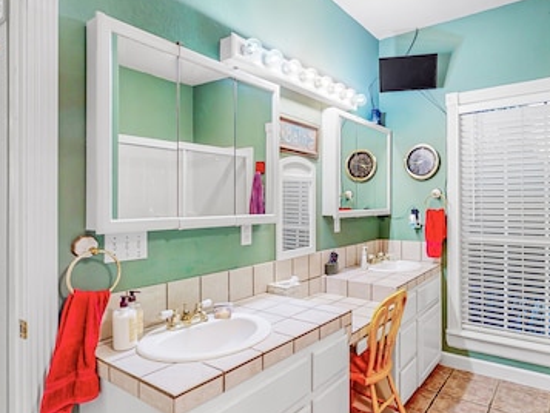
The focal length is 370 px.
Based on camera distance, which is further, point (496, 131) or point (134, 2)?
point (496, 131)

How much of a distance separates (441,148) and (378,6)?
1191mm

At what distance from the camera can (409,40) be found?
3.15 m

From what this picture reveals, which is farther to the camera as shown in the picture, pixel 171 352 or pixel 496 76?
pixel 496 76

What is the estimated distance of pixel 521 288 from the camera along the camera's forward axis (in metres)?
2.56

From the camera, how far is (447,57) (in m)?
2.92

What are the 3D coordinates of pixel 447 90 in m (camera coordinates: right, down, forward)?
(1.41, -0.94, 2.90)

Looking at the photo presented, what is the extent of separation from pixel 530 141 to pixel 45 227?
293cm

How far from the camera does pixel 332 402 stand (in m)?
1.55

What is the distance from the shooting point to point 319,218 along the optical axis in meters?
2.58

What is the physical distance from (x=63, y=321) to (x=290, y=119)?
158cm

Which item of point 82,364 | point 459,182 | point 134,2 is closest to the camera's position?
point 82,364

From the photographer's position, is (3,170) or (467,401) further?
(467,401)

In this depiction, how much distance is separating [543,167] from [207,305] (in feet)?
8.04

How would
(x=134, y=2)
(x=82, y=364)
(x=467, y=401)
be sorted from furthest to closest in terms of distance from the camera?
(x=467, y=401) → (x=134, y=2) → (x=82, y=364)

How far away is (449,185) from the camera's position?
9.36 feet

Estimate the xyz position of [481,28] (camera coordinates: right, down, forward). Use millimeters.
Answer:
(1615, -1378, 2773)

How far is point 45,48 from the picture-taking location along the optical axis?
1.37 metres

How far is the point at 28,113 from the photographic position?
133 centimetres

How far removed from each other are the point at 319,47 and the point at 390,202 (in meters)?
1.40

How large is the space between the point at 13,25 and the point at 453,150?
2720mm

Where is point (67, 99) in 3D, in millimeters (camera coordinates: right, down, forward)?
(-731, -381, 1443)

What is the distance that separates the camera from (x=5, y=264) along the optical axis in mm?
1481
